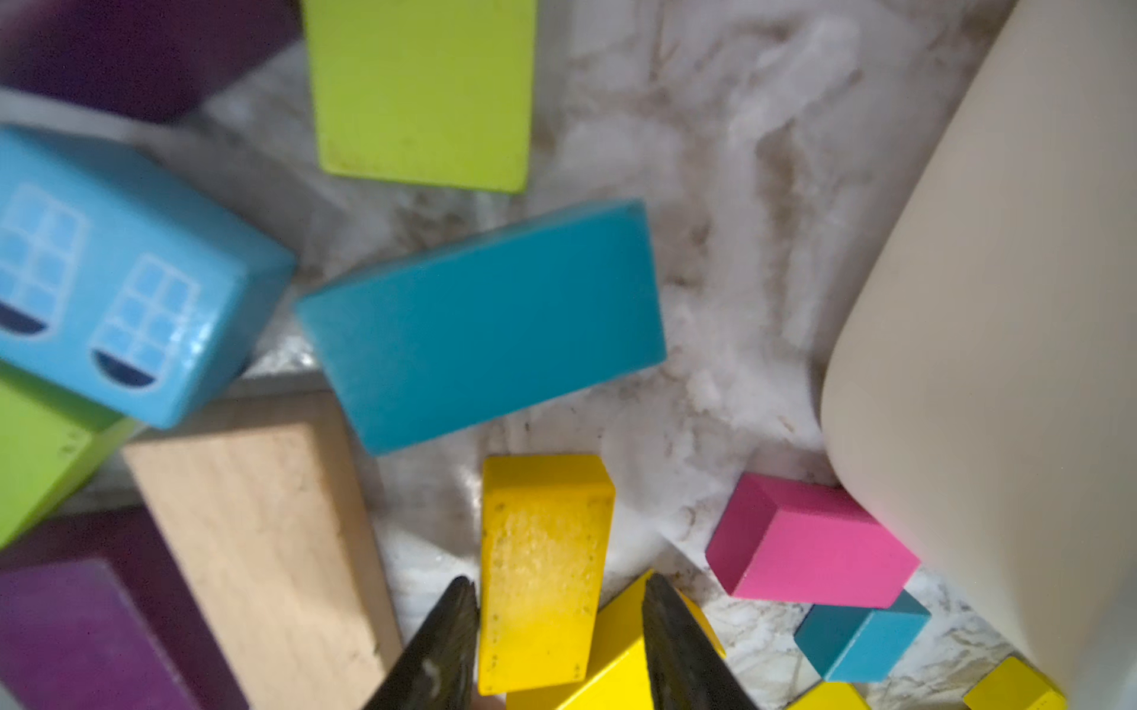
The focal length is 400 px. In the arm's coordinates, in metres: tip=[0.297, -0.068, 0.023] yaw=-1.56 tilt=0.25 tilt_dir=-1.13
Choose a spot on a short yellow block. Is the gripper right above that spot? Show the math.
Short yellow block: at (540, 571)
Going straight down, the gripper lands at: (562, 595)
Gap right in the picture ≈ -0.006 m
Gap up in the picture ≈ 0.011 m
Picture right, in the arm's axes = (cos(yaw), sin(yaw)) = (cos(-1.56), sin(-1.56)) = (0.011, -1.000)
Picture up, in the arm's axes = (-sin(yaw), cos(yaw)) = (1.000, 0.011)
Move = gap right * picture right + gap up * picture up = -0.006 * (0.011, -1.000) + 0.011 * (1.000, 0.011) = (0.011, 0.006) m
New position = tip + move = (0.297, -0.068) + (0.011, 0.006) = (0.308, -0.062) m
Length of the move = sqrt(0.011^2 + 0.006^2) = 0.013 m
Lined up (within 0.02 m)? 0.013 < 0.02, so yes
